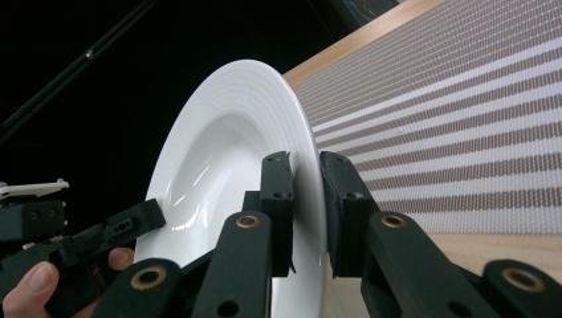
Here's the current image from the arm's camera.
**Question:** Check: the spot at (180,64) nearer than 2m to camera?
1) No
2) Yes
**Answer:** 2

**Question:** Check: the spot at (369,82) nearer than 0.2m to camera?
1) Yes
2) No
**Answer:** 2

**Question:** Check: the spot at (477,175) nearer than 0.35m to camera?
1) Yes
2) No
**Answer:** 1

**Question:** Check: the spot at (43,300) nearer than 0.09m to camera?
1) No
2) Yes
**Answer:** 1

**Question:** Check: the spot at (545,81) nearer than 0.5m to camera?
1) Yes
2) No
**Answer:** 1

